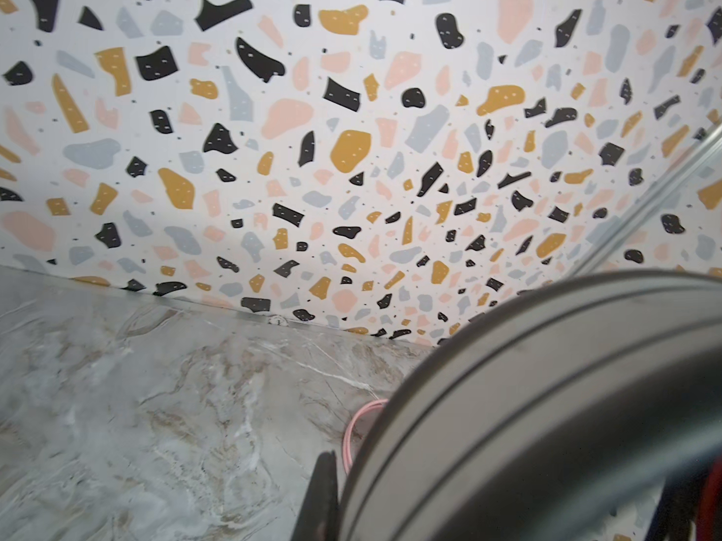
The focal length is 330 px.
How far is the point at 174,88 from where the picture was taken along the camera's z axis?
1.314 feet

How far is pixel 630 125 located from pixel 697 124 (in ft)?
0.49

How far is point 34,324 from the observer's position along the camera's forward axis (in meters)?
0.42

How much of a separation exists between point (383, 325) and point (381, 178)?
0.35 meters

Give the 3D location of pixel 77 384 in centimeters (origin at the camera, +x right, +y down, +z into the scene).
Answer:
(-35.4, 13.2, 39.5)

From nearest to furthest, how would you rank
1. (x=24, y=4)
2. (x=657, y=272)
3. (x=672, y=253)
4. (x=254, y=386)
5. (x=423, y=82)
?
(x=657, y=272) < (x=24, y=4) < (x=423, y=82) < (x=254, y=386) < (x=672, y=253)

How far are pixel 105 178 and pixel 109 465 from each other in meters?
0.34

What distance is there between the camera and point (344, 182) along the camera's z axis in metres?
0.53

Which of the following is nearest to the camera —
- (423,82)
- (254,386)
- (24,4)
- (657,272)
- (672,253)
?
(657,272)

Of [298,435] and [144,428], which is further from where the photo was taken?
[298,435]

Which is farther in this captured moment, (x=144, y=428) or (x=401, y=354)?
(x=401, y=354)

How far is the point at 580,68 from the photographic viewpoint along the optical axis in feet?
1.70

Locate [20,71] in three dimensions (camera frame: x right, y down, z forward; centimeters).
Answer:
(-36.5, -20.0, 35.4)

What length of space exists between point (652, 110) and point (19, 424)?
1.00m

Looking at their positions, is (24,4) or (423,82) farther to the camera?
(423,82)

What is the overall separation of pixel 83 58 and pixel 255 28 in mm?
188

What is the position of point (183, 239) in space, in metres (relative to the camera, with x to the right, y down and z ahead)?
(-0.283, -0.044, 0.520)

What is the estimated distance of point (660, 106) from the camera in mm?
594

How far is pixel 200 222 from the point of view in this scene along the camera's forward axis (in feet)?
1.67

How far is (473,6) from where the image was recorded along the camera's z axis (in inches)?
17.13

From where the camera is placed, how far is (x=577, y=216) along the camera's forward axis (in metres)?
0.70

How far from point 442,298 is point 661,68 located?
50.8cm

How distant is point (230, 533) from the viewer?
363 mm
